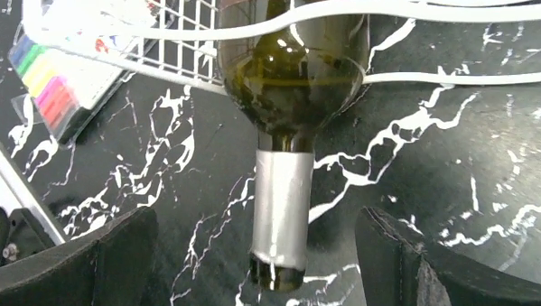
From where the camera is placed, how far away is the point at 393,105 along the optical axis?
0.719 ft

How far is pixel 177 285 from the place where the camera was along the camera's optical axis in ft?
0.925

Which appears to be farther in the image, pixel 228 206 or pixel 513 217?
pixel 228 206

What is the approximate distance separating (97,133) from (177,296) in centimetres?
14.7

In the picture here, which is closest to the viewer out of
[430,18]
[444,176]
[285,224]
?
[430,18]

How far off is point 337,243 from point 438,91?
102 millimetres

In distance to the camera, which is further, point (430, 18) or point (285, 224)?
point (285, 224)

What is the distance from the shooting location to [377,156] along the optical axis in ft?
0.729

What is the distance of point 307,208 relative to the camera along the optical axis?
19.1cm

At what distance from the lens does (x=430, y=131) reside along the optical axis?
21.0cm

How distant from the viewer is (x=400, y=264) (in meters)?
0.098

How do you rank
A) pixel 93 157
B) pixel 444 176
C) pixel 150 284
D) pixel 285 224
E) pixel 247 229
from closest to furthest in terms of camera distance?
pixel 285 224 < pixel 444 176 < pixel 247 229 < pixel 150 284 < pixel 93 157

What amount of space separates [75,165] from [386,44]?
0.265 metres

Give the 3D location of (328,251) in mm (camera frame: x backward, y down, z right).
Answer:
(-233, 59, 35)

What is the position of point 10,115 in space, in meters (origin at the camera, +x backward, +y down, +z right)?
(-0.373, -0.036, -0.246)

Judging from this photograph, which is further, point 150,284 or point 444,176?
point 150,284

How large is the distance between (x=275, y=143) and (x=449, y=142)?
0.094 meters

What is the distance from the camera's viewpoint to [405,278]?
3.75 inches

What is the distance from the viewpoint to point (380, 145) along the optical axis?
0.222 m

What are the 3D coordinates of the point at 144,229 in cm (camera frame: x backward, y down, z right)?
(-13.4, 2.6, -4.3)

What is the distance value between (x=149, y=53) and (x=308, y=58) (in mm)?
168

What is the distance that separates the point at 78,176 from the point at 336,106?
0.245 metres

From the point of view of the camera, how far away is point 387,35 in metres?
0.222
